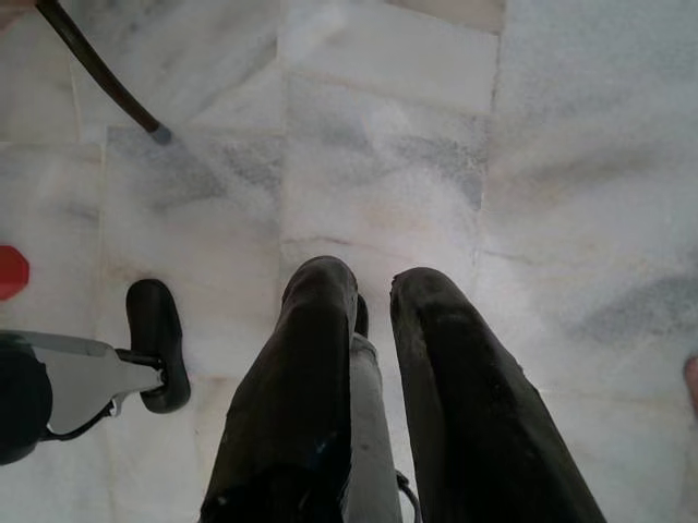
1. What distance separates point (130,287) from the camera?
65.7 cm
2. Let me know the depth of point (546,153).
61.5 cm
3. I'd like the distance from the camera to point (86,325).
67.0 cm
